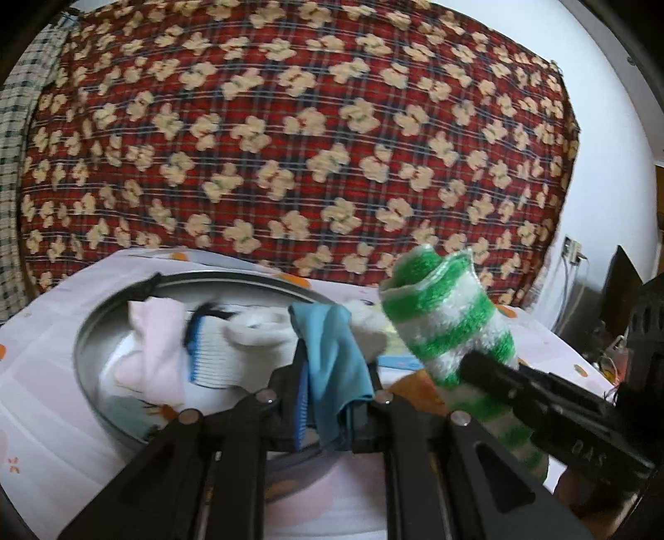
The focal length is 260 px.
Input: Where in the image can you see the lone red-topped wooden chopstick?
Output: Not in frame
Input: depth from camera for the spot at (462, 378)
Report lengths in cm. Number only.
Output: 12.7
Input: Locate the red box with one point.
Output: Not visible
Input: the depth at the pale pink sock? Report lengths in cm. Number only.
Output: 18.0
